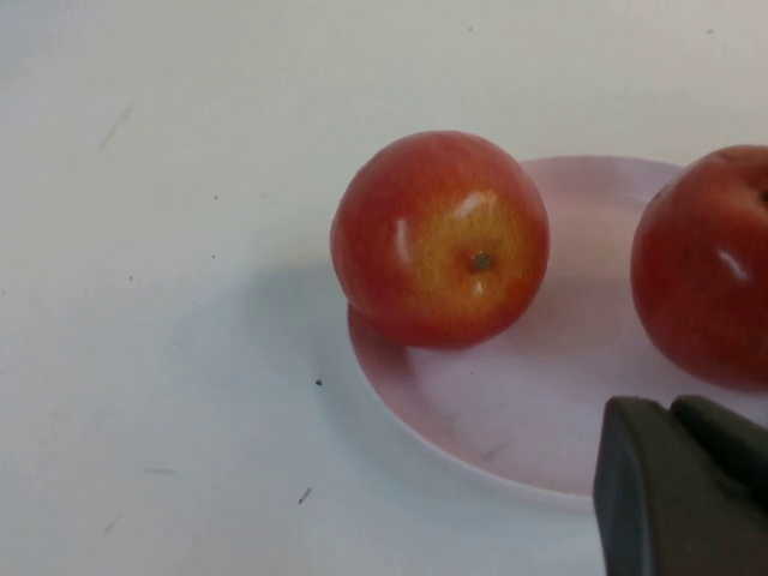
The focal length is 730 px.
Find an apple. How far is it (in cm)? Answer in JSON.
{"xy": [441, 227], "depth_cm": 22.3}
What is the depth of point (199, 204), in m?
0.395
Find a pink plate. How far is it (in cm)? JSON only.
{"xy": [508, 407], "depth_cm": 26.8}
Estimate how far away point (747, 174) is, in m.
0.218
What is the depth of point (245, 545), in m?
0.244
